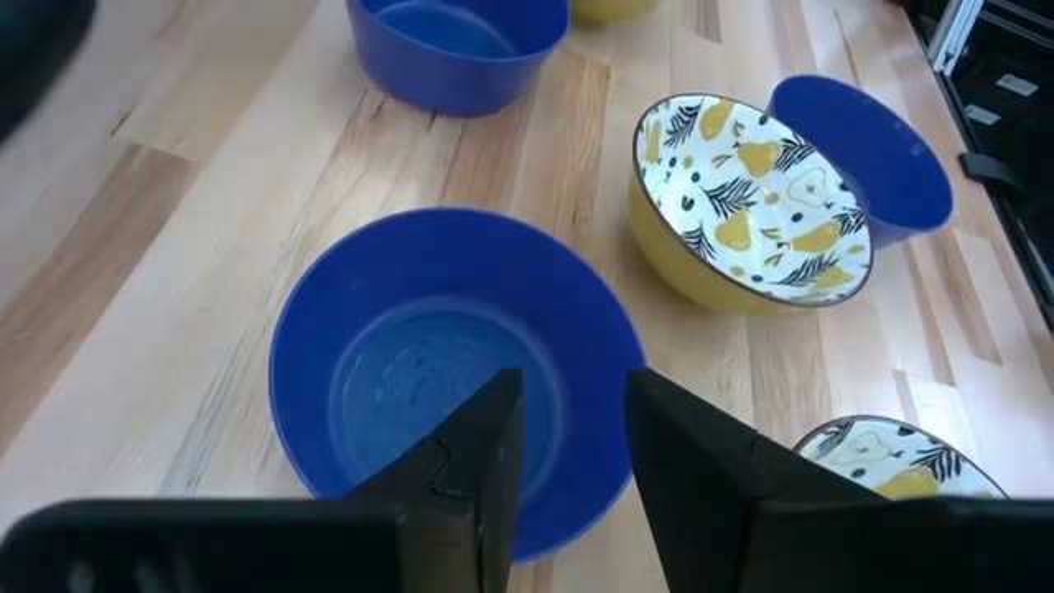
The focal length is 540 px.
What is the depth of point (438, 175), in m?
0.27
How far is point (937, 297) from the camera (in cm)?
33.7
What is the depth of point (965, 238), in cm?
38.1
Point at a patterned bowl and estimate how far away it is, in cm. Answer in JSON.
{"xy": [748, 223], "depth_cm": 29.1}
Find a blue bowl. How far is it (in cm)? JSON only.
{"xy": [473, 32], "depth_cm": 32.8}
